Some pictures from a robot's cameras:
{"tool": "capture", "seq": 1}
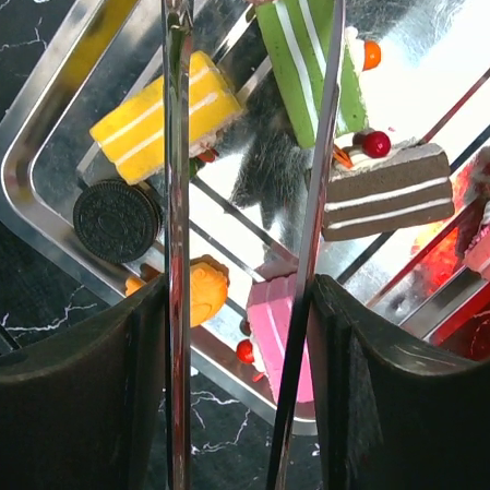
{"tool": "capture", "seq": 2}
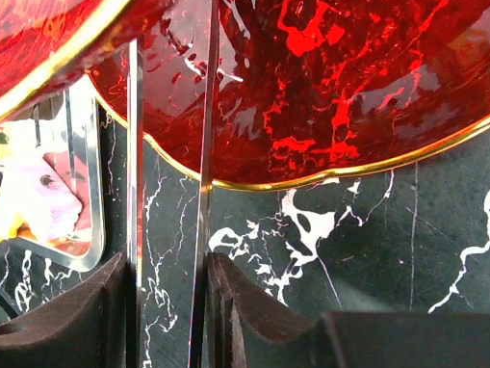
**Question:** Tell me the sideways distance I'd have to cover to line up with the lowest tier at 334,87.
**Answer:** 7.0 centimetres right.

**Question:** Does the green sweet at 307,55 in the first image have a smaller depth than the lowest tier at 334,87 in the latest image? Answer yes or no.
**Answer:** No.

